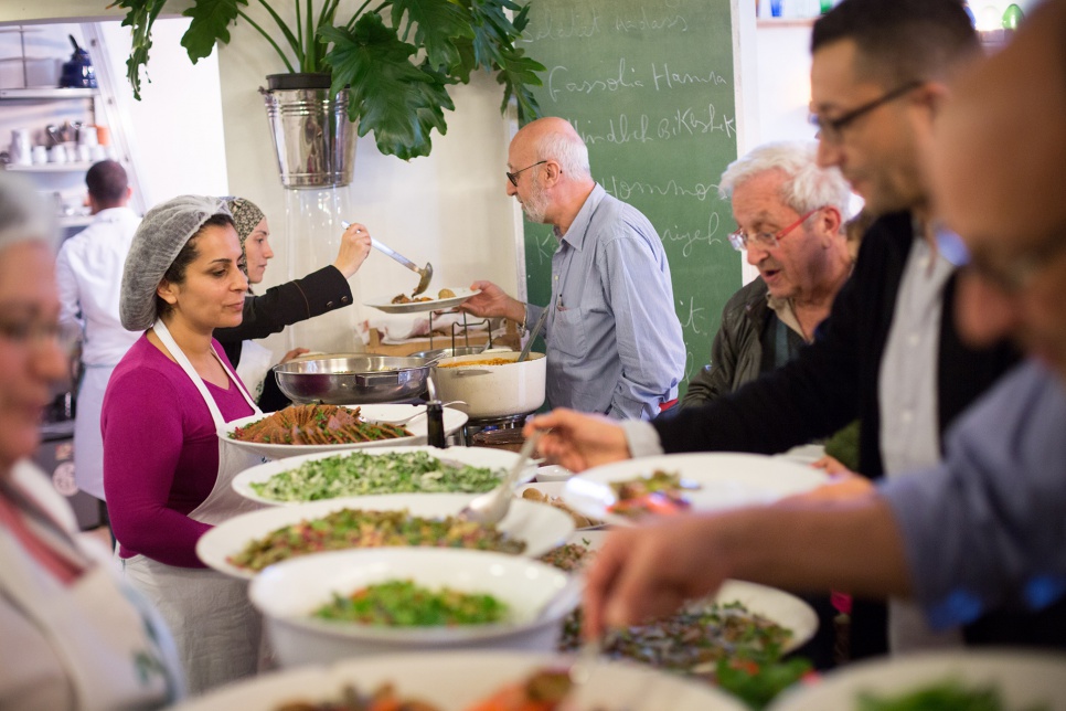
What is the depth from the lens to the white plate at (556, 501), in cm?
265.0
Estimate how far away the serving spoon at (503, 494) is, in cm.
180.2
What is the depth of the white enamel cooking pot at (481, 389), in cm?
368.0
